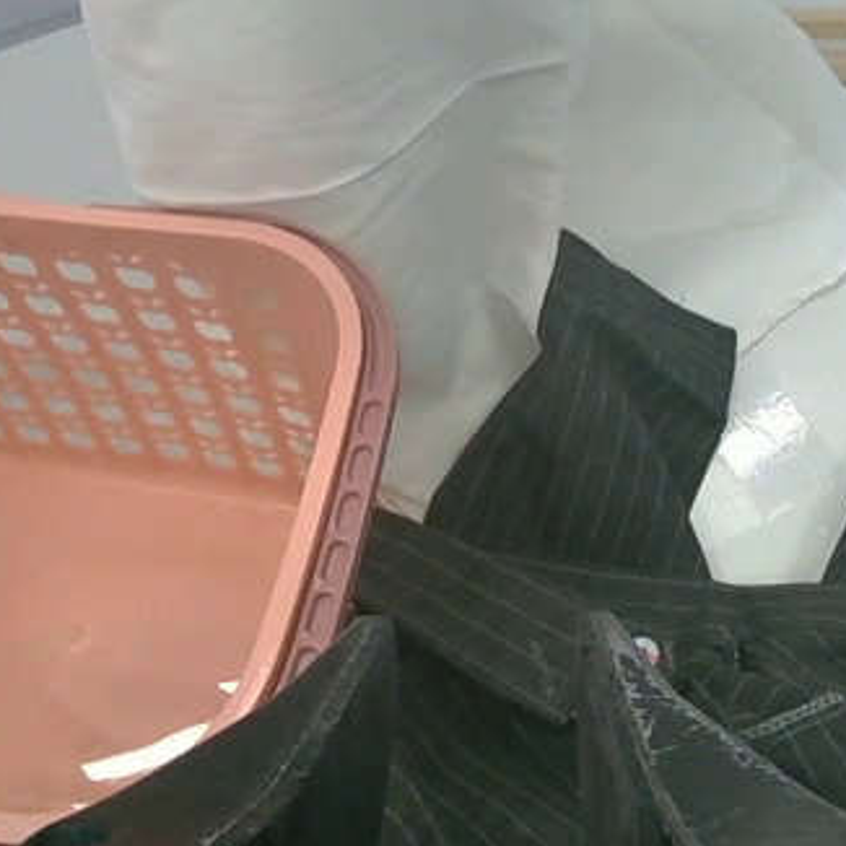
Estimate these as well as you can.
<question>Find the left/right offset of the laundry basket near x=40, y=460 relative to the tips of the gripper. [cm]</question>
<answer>left: 22.3 cm</answer>
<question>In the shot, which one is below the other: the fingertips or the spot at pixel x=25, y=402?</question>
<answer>the fingertips</answer>
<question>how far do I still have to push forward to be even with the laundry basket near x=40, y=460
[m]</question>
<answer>0.235 m</answer>
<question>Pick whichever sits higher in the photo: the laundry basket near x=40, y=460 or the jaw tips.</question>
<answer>the laundry basket near x=40, y=460</answer>
